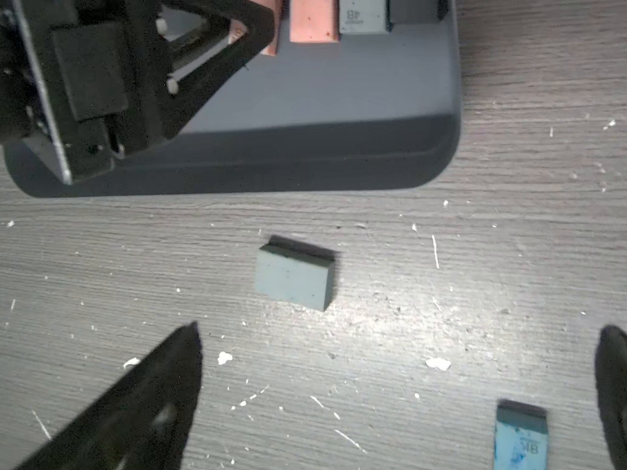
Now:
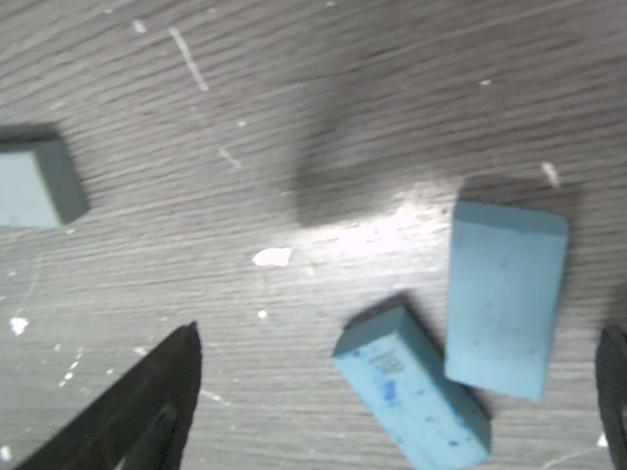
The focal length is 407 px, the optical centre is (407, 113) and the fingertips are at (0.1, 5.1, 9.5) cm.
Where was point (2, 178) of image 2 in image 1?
[300, 275]
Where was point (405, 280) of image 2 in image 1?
[515, 397]
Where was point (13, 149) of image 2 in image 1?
[316, 263]
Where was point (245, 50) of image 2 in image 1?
[468, 258]
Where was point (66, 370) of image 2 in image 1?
[243, 399]
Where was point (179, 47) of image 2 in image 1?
[432, 244]
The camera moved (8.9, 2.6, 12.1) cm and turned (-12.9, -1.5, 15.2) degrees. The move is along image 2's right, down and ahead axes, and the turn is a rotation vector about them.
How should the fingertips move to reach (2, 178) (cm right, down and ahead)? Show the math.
Match in image 1: (300, 275)
Lens distortion: small
With the camera's turn undone = (300, 275) rotated by (12.9, 1.5, -15.2) degrees = (349, 195)
Disparity in x = 349 - 2 = 347 px
Pixels from centre = 349 - 407 = -58 px
Depth = (focal length * move right - pixels from centre * move ahead) / disparity = (407 * 8.9 - (-58) * 12.1) / 347 = (3622.3 - (-701.8)) / 347 = 4324.1 / 347 = 12.5 cm
Right of the camera = (x - centre x) * depth / focal length = (2 - 407) * 12.5 / 407 = -12.4 cm
Down from the camera = (y - centre y) * depth / focal length = (178 - 113) * 12.5 / 407 = 2.0 cm
From the fingertips = (right, down, depth) - fingertips = (-12.4, 2.0, 12.5) - (0.1, 5.1, 9.5) = (-12.5, -3.1, 3.0) cm
If I closed now, would that point be between the fingertips? no
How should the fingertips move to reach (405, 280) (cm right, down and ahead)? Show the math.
Match in image 1: (515, 397)
Lens distortion: small
With the camera's turn undone = (515, 397) rotated by (12.9, 1.5, -15.2) degrees = (566, 246)
Disparity in x = 566 - 405 = 161 px
Pixels from centre = 566 - 407 = 159 px
Depth = (focal length * move right - pixels from centre * move ahead) / disparity = (407 * 8.9 - 159 * 12.1) / 161 = (3622.3 - 1923.9) / 161 = 1698.4 / 161 = 10.5 cm
Right of the camera ≈ 0.0 cm
Down from the camera ≈ 4.1 cm
From the fingertips = (right, down, depth) - fingertips = (0.0, 4.1, 10.5) - (0.1, 5.1, 9.5) = (-0.1, -1.0, 1.0) cm
If I closed now, would that point be between the fingertips? maybe
